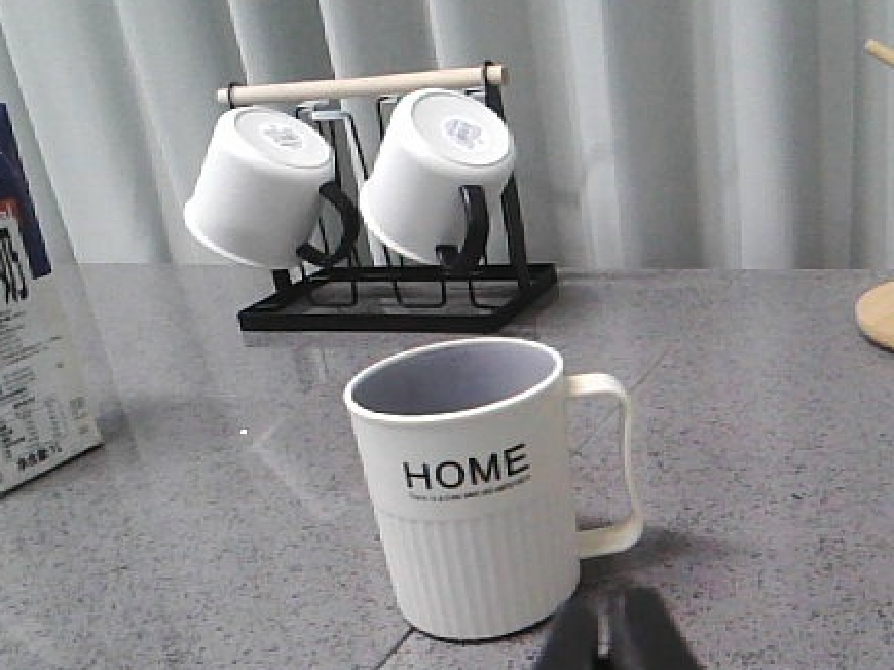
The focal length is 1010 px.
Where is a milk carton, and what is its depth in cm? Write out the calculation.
Pixel: (15, 412)
Edge pixels: (20, 167), (20, 484)
Apparent span = 484 - 167 = 317 px
Real span ~ 17.3 cm
Distance = focal length * real span / apparent span = 1010 * 17.3 / 317 = 55.1 cm
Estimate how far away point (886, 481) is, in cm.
47.3
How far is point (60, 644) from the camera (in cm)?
42.4
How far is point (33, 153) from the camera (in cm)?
110.8
